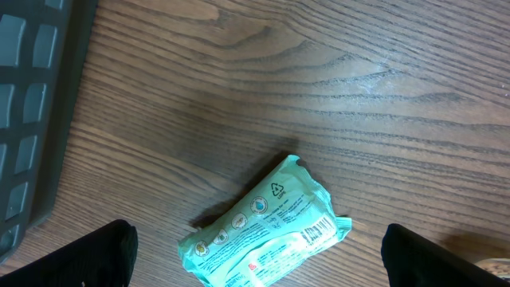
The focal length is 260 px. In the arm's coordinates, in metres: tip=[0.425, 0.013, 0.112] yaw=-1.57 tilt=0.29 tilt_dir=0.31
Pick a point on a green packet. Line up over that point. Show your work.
Green packet: pixel (280, 226)
Going straight down, the gripper lands at: (268, 159)
Error right in the picture ≈ 0.012 m
Error up in the picture ≈ -0.044 m
Picture right, in the arm's axes = (cos(yaw), sin(yaw)) = (cos(-1.57), sin(-1.57)) = (0.001, -1.000)
Picture up, in the arm's axes = (-sin(yaw), cos(yaw)) = (1.000, 0.001)
Move = error right × picture right + error up × picture up = 0.012 × (0.001, -1.000) + (-0.044) × (1.000, 0.001) = (-0.044, -0.012) m
Goal = tip + move = (0.425, 0.013) + (-0.044, -0.012) = (0.381, 0.001) m
Length of the move = √((-0.044)² + (-0.012)²) = 0.046 m
Lined up before moving (within 0.02 m)? 0.046 ≥ 0.02, so no
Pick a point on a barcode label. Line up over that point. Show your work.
Barcode label: pixel (317, 233)
Going straight down, the gripper lands at: (268, 159)
Error right in the picture ≈ 0.040 m
Error up in the picture ≈ -0.052 m
Picture right, in the arm's axes = (cos(yaw), sin(yaw)) = (cos(-1.57), sin(-1.57)) = (0.001, -1.000)
Picture up, in the arm's axes = (-sin(yaw), cos(yaw)) = (1.000, 0.001)
Move = error right × picture right + error up × picture up = 0.040 × (0.001, -1.000) + (-0.052) × (1.000, 0.001) = (-0.052, -0.040) m
Goal = tip + move = (0.425, 0.013) + (-0.052, -0.040) = (0.373, -0.027) m
Length of the move = √((-0.052)² + (-0.040)²) = 0.066 m
Lined up before moving (within 0.02 m)? 0.066 ≥ 0.02, so no
